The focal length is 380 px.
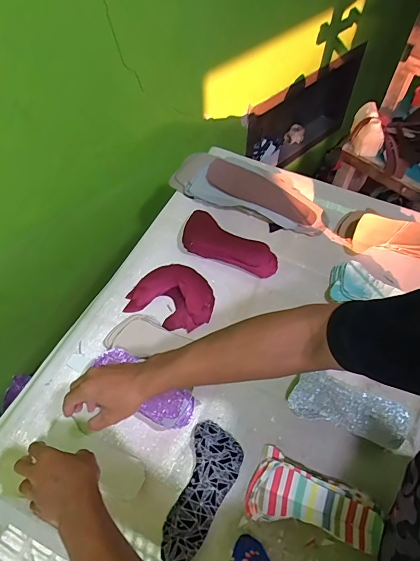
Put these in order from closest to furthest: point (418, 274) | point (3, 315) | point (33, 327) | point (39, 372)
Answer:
point (39, 372)
point (418, 274)
point (3, 315)
point (33, 327)

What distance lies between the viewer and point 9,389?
4.051 feet

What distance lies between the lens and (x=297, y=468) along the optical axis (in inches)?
21.44

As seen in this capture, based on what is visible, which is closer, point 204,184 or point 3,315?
point 204,184

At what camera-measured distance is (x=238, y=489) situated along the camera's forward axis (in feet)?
1.782

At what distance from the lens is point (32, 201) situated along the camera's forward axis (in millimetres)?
851

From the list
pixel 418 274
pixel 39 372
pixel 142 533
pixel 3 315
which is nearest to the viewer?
pixel 142 533

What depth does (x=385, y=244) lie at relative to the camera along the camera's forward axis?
0.748 m

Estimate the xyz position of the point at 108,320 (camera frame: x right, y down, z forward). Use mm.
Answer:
(-188, 75, 698)

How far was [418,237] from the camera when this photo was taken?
2.389 feet

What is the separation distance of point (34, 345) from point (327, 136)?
1399 millimetres

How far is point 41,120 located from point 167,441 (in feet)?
2.145

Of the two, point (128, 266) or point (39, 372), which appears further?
point (128, 266)

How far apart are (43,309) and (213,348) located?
84.4 centimetres

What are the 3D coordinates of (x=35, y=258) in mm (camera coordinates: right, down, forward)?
(-440, -56, 952)

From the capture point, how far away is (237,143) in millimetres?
1264

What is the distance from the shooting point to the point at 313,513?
0.509 m

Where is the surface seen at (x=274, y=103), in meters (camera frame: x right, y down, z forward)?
(0.214, -0.585, 1.255)

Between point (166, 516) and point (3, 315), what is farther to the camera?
point (3, 315)

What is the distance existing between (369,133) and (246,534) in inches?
38.47

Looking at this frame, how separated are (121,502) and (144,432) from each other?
99mm

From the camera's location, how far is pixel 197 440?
1.883ft

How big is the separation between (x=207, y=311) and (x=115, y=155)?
57.4cm
